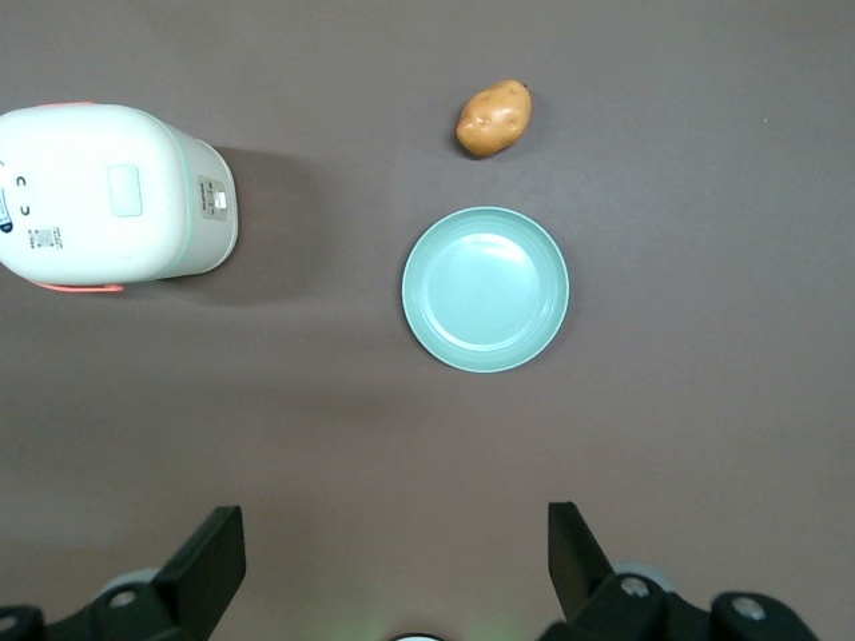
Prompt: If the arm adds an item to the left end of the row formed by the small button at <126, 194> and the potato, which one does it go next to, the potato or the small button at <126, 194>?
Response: The small button

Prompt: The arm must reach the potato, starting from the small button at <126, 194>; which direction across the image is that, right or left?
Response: Right

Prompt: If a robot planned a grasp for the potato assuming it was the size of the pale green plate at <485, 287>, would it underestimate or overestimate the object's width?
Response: Overestimate

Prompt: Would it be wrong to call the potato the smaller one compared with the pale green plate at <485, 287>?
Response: No

